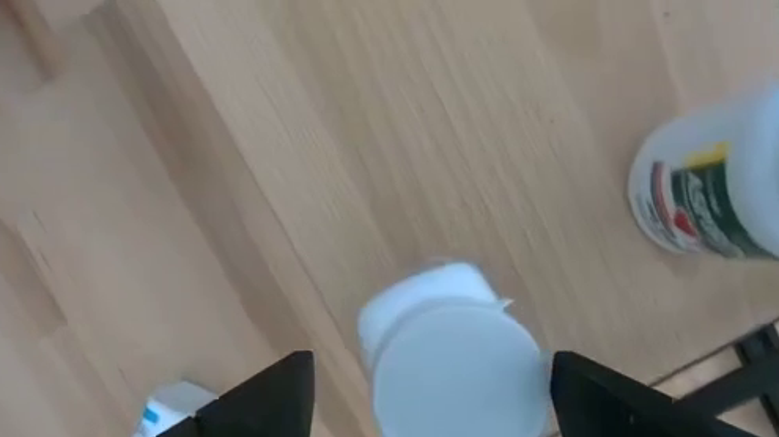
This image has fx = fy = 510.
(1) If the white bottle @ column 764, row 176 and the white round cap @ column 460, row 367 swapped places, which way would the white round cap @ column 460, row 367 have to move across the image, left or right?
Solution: Right.
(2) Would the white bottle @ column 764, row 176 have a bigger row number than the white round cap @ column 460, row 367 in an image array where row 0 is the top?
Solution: No.
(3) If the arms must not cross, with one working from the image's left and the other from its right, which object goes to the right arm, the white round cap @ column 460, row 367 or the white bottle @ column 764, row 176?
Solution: The white bottle.
